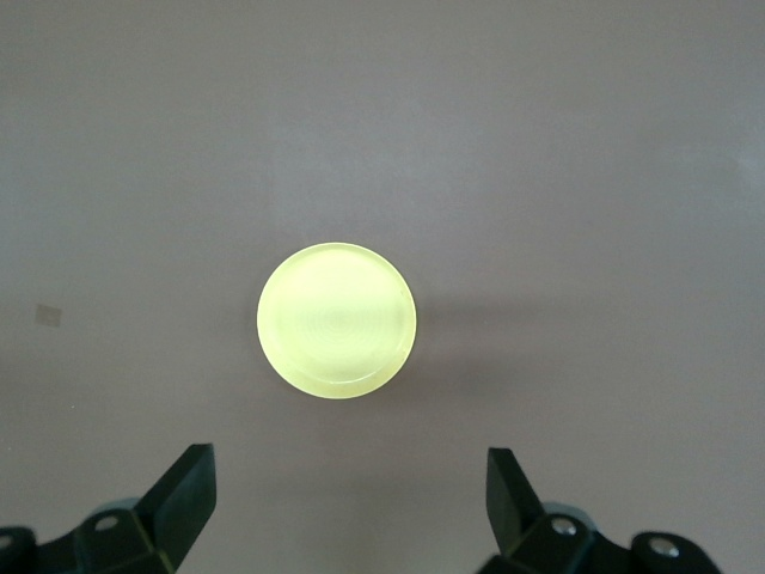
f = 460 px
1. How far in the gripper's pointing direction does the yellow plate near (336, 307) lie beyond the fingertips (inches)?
15.4 in
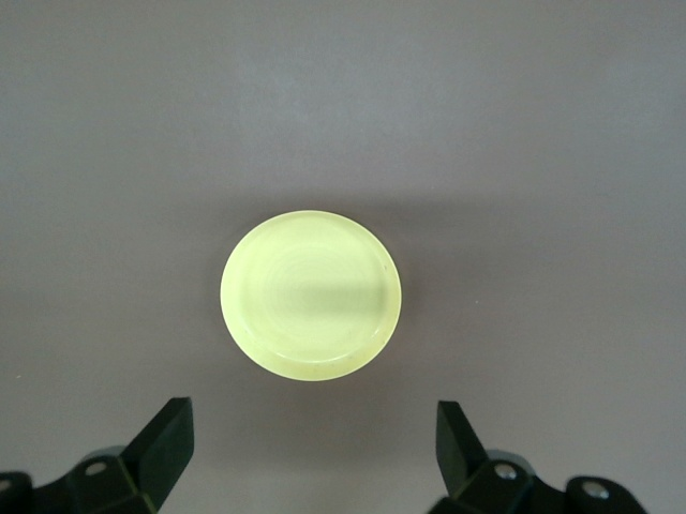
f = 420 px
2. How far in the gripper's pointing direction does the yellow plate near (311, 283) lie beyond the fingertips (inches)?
10.9 in
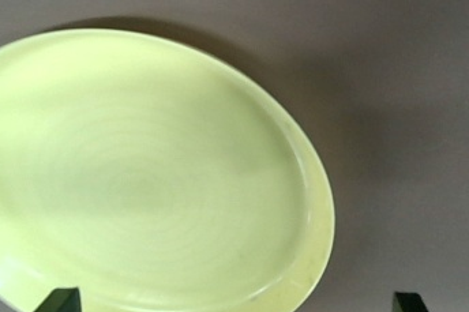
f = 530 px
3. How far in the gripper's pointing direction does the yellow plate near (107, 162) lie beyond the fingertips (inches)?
3.4 in
